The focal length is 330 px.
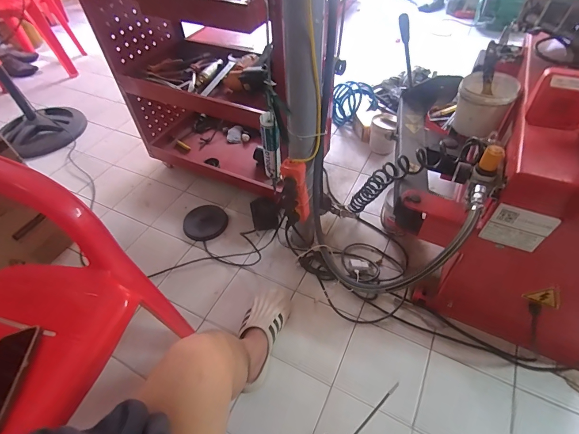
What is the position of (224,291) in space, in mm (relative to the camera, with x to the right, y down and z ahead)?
(-209, 239, 1047)

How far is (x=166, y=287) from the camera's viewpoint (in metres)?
1.065

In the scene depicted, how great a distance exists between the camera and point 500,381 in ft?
2.781

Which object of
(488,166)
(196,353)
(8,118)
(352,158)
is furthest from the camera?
(8,118)

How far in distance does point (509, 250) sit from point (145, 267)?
106.7cm

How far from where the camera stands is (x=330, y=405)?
809 mm

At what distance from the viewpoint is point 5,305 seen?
0.610 meters

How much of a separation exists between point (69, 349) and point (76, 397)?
7.8 centimetres

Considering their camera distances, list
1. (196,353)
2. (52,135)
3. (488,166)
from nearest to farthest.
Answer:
(196,353) < (488,166) < (52,135)

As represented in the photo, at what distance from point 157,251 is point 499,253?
105.1 centimetres

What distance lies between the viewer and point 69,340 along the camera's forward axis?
54.8 cm

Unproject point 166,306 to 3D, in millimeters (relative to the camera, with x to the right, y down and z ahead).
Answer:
(-304, 223, 810)

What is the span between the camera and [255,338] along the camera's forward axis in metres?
0.783

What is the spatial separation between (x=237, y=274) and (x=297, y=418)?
18.15 inches

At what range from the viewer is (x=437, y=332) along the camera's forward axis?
93.6cm

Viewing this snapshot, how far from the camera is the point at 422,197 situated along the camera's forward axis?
0.760m

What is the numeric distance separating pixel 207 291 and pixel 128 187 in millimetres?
710

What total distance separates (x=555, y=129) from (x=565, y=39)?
0.345 m

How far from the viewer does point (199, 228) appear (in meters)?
1.217

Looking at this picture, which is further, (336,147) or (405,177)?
(336,147)

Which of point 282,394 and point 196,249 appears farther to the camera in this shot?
point 196,249

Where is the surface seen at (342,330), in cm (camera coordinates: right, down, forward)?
(15.2, 32.7, 93.8)

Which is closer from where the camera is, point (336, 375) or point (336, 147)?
point (336, 375)
